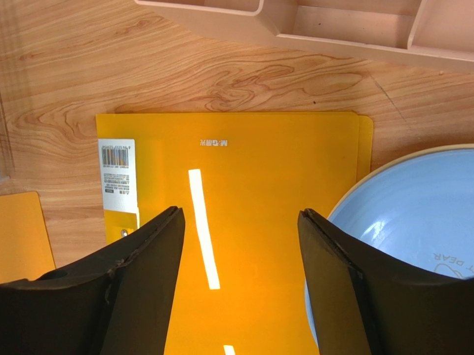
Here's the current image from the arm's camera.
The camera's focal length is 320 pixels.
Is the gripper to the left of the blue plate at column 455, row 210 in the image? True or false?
True
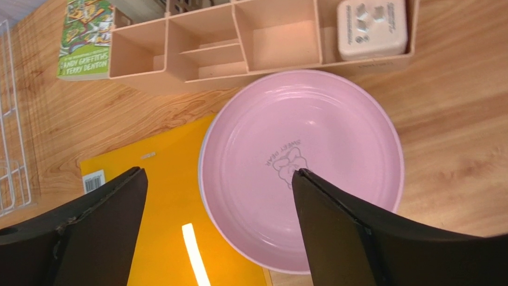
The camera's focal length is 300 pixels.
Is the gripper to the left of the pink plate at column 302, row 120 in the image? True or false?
True
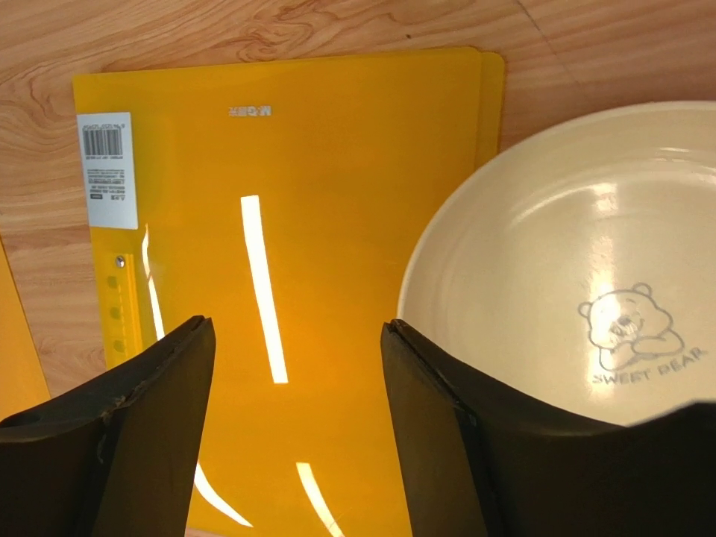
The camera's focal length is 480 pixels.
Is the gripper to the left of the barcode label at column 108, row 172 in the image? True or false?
False
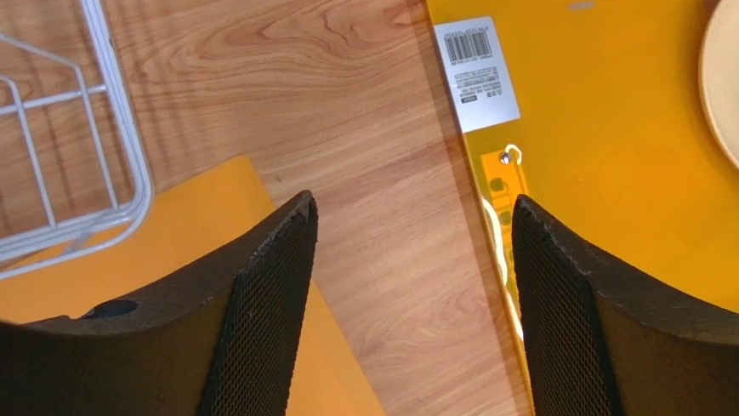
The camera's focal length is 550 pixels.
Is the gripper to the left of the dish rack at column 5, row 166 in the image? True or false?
False
